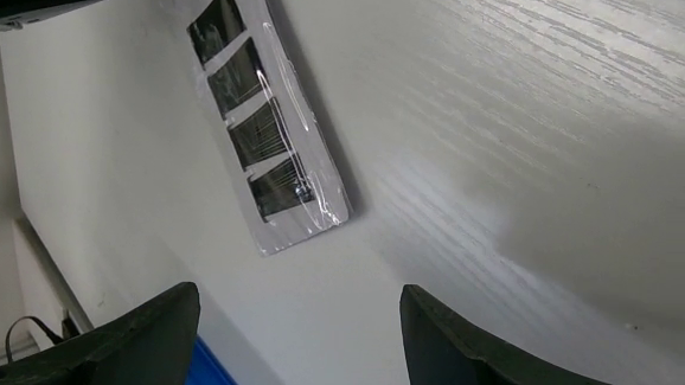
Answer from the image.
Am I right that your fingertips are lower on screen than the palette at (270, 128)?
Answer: yes
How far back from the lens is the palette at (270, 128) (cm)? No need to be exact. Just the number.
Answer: 22
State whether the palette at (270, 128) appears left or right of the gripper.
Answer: left
